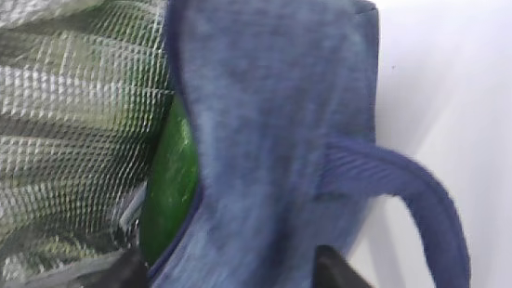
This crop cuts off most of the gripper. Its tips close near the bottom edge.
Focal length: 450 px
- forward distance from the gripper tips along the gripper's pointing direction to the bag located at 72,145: 5.3 in
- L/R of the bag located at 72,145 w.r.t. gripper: left
